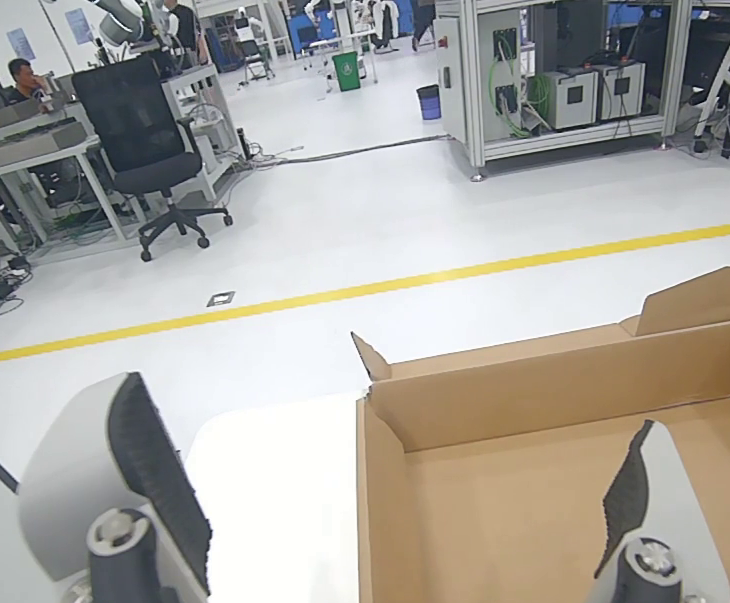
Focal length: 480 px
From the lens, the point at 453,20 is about 286.9 centimeters away.
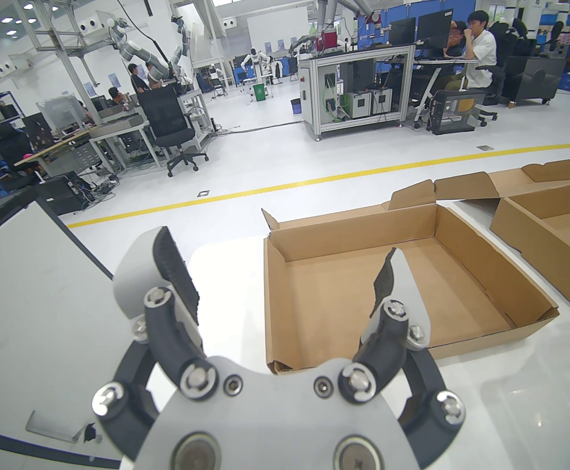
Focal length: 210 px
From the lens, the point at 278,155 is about 275.1 centimeters away.
